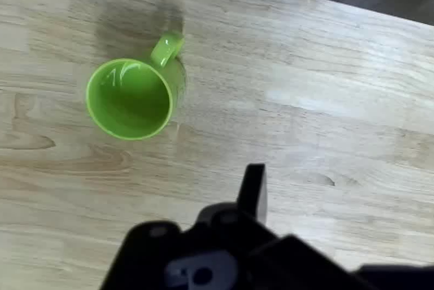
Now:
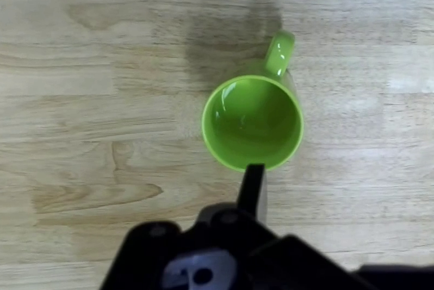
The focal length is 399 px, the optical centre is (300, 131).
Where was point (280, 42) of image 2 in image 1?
[167, 39]
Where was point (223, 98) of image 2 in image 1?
[121, 75]
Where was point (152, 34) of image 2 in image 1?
[68, 8]
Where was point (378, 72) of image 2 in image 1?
[258, 81]
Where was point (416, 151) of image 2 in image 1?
[282, 153]
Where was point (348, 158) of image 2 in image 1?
[224, 148]
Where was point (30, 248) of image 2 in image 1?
out of view
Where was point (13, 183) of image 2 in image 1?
out of view
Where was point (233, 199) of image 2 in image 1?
[118, 164]
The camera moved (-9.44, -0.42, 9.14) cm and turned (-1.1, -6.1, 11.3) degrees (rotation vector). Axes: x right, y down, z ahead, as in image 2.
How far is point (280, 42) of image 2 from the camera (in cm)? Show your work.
Match in image 1: (167, 39)
Lens distortion: small
Corrected for the turn = (167, 39) rotated by (1.1, 6.1, -11.3) degrees = (197, 57)
Parallax in x = 197 − 280 = -83 px
Pixels from centre = 197 − 300 = -103 px
Depth = (focal length × move right − pixels from centre × move ahead) ÷ parallax = (399 × (-9.44) − (-103) × 9.14) ÷ (-83) = (-3766.56 − (-941.42)) ÷ (-83) = -2825.14 ÷ (-83) = 34.0 cm
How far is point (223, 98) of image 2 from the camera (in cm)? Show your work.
Match in image 1: (121, 75)
Lens distortion: small
Corrected for the turn = (121, 75) rotated by (1.1, 6.1, -11.3) degrees = (162, 100)
Parallax in x = 162 − 223 = -61 px
Pixels from centre = 162 − 300 = -138 px
Depth = (focal length × move right − pixels from centre × move ahead) ÷ parallax = (399 × (-9.44) − (-138) × 9.14) ÷ (-61) = (-3766.56 − (-1261.32)) ÷ (-61) = -2505.24 ÷ (-61) = 41.1 cm
